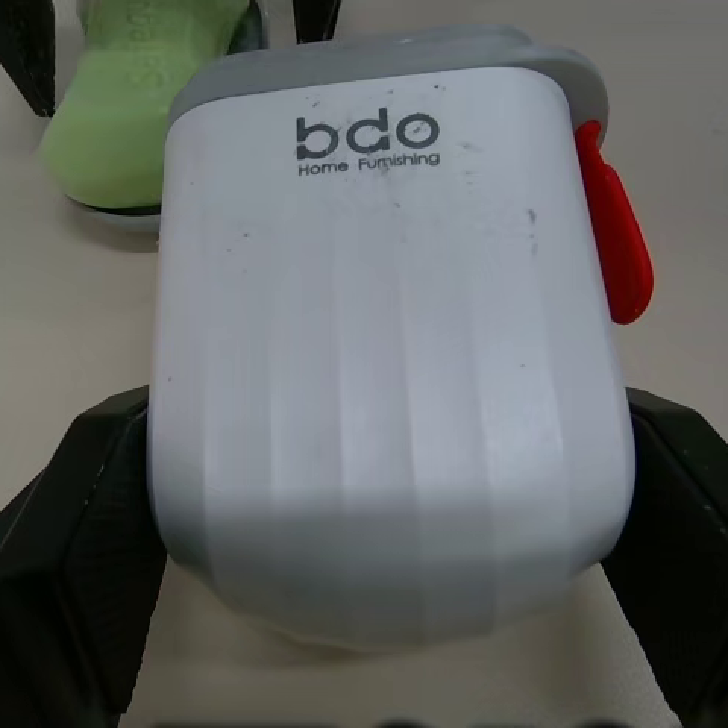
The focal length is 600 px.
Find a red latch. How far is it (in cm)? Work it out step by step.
Location: (618, 228)
Opposite edges: (595, 121), (637, 317)
Size in the image = √((637 - 595)² + (317 - 121)²) = 200 px
Real size ≈ 3.2 cm
Distance from the camera = focal length · real size / size in the image = 600 · 3.2 / 200 = 9.6 cm
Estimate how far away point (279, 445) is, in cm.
6.7
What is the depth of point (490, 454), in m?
0.065
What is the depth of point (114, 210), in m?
0.150
